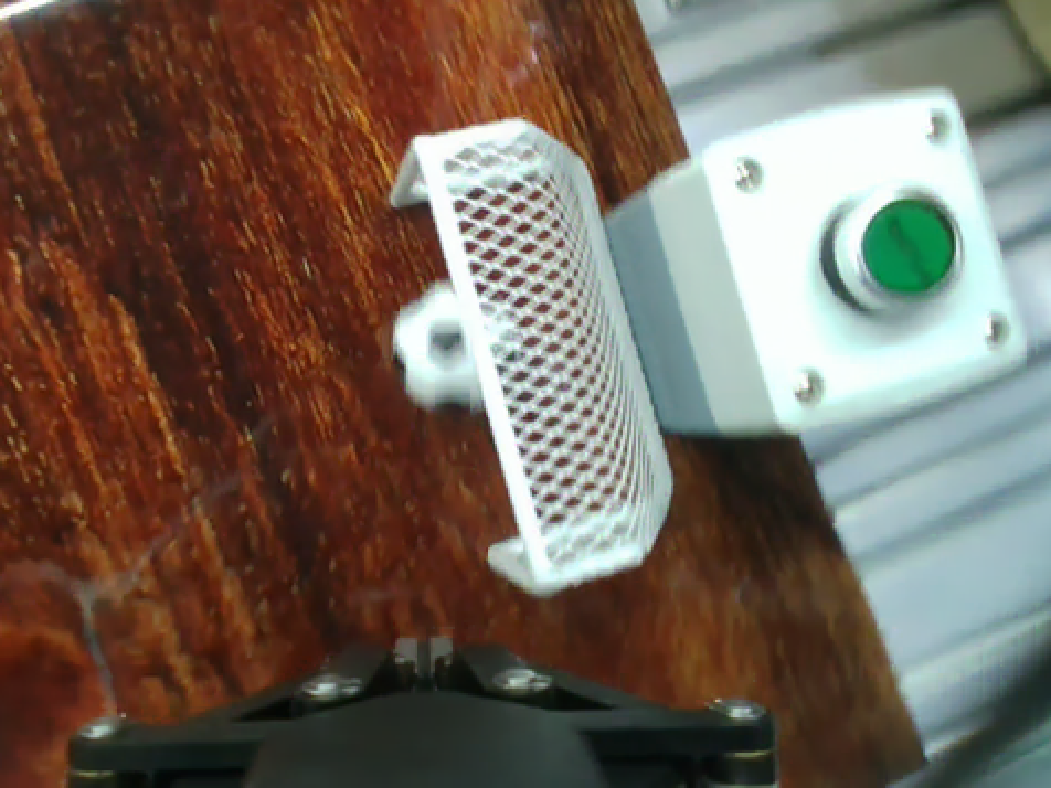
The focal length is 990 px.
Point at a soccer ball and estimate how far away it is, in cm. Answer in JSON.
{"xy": [440, 354], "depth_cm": 29.2}
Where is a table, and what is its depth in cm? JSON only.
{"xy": [16, 371], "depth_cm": 27.3}
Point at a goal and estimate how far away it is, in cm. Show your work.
Location: (539, 356)
Opposite edges: (503, 123), (592, 580)
Size in the image = sqrt((592 - 503)**2 + (580 - 123)**2) = 466 px
Actual size ~ 11.0 cm
Depth = focal length * actual size / size in the image = 990 * 11.0 / 466 = 23.4 cm
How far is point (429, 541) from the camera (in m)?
0.291
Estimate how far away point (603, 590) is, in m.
0.299
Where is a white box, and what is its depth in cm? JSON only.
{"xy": [824, 257], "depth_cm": 23.2}
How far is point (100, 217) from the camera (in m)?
0.278
